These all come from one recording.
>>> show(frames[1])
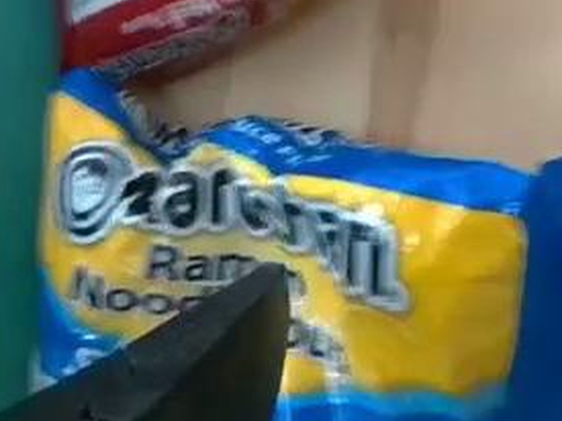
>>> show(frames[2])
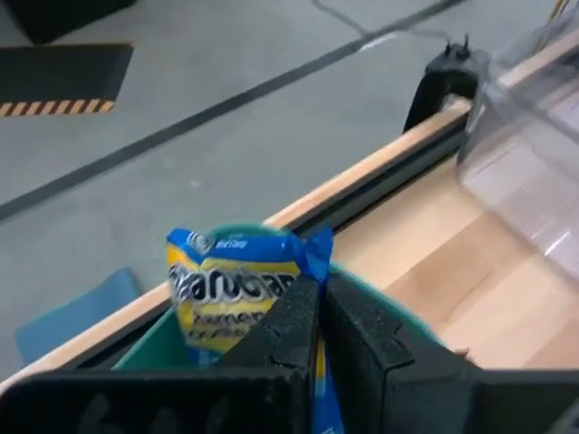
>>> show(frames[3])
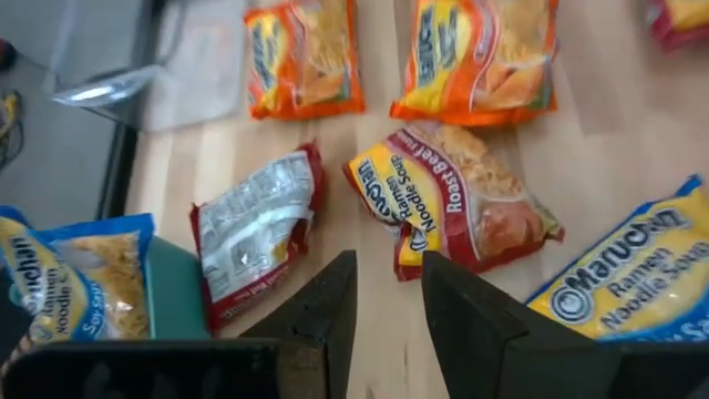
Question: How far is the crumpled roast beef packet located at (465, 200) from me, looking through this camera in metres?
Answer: About 0.229 m

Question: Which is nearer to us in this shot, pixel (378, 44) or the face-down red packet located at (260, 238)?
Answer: The face-down red packet located at (260, 238)

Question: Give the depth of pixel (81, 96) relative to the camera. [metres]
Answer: About 0.315 m

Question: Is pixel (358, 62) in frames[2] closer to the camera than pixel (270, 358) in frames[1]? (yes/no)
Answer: No

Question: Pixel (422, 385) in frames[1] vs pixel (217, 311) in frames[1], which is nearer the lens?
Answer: Pixel (217, 311) in frames[1]

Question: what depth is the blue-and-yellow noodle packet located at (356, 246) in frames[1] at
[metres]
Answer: About 0.112 m

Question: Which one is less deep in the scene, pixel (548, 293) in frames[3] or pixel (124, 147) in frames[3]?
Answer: Pixel (548, 293) in frames[3]

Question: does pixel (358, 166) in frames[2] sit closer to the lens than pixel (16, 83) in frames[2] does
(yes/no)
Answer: Yes

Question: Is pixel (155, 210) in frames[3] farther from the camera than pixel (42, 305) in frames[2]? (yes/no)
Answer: No

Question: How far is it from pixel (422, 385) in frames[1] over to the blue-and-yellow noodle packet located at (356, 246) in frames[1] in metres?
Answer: About 0.026 m

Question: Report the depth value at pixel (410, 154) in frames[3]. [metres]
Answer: About 0.261 m

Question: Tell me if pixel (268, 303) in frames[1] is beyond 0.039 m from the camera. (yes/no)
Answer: Yes

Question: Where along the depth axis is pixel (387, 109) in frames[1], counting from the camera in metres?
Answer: About 0.153 m

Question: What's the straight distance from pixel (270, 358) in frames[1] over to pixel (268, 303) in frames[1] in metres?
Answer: About 0.008 m

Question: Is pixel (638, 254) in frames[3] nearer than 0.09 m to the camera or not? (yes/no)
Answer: No

